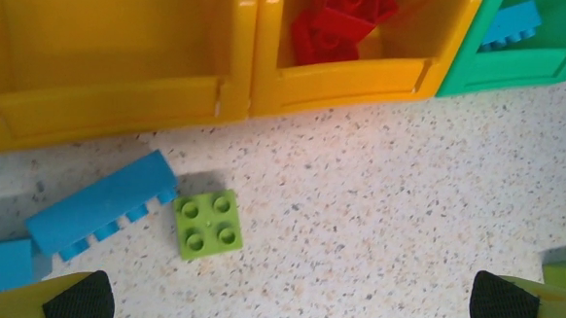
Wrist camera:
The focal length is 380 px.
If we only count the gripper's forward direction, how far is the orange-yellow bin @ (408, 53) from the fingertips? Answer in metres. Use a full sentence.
The gripper's remaining advance to be level with the orange-yellow bin @ (408, 53) is 0.174 metres.

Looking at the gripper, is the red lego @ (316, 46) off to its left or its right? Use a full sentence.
In this image, the red lego @ (316, 46) sits on the gripper's right.

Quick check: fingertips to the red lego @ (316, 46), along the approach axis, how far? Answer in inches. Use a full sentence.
Ignoring sideways offset, the red lego @ (316, 46) is ahead of the fingertips along the gripper's pointing direction by 6.2 inches.

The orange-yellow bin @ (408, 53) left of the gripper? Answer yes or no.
no

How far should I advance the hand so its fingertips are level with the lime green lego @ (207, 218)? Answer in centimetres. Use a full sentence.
The gripper's remaining advance to be level with the lime green lego @ (207, 218) is 9.1 centimetres.

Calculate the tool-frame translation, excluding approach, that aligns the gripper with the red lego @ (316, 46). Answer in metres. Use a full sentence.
The alignment correction needed for the red lego @ (316, 46) in the gripper's own frame is 0.013 metres to the right and 0.029 metres up.

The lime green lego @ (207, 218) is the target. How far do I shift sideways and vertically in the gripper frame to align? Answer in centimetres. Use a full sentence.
The alignment correction needed for the lime green lego @ (207, 218) in the gripper's frame is 4.4 centimetres to the left and 4.5 centimetres down.

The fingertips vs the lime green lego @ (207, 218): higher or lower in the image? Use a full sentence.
The fingertips are lower in the image.

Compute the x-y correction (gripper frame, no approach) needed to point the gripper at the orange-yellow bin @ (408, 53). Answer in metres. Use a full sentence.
The in-plane displacement from the gripper axis to the orange-yellow bin @ (408, 53) amounts to 0.072 metres to the right and 0.022 metres up.

